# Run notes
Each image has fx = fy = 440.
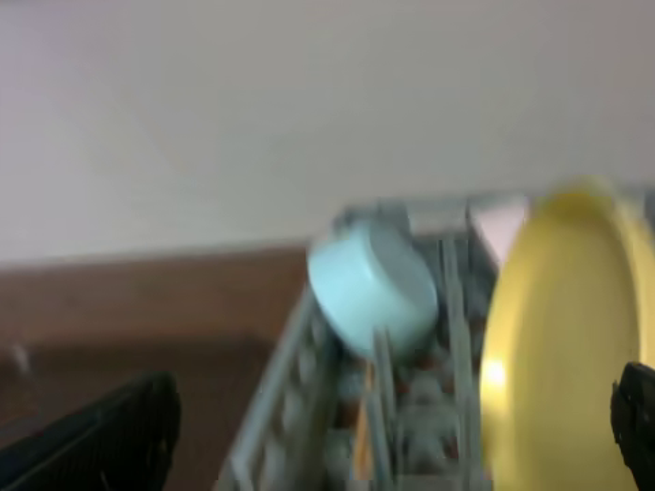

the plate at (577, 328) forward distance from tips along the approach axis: 12.1 cm
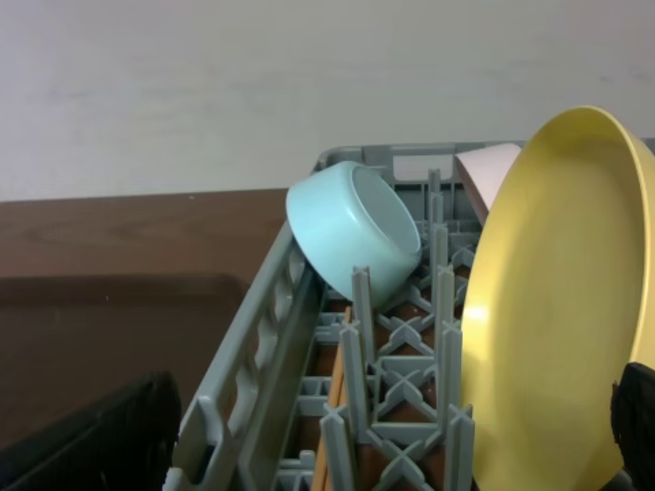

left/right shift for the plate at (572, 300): 8.4 cm to the right
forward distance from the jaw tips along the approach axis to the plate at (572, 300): 10.4 cm
